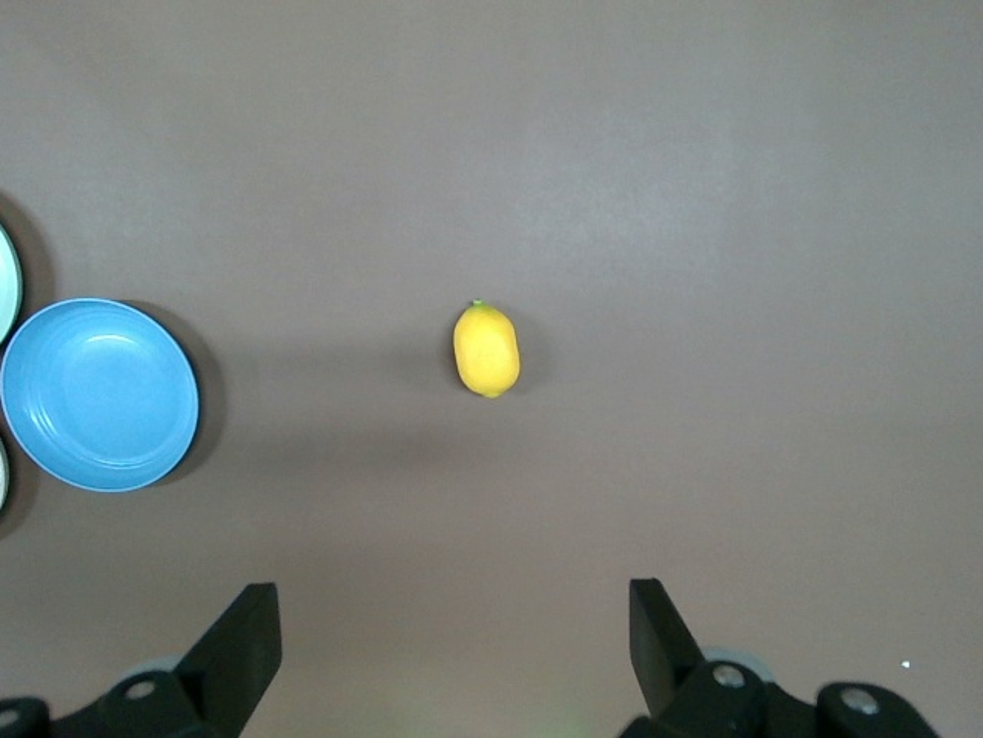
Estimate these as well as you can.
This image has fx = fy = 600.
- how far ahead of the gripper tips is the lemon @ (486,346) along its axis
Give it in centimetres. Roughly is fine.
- I'd say 38 centimeters.
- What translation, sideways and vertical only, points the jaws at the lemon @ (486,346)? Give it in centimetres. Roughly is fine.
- It needs 1 centimeter right and 4 centimeters up.
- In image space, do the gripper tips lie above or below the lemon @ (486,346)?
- The gripper tips appear below the lemon @ (486,346) in the photo.
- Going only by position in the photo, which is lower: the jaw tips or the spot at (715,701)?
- The spot at (715,701) is lower in the photo.
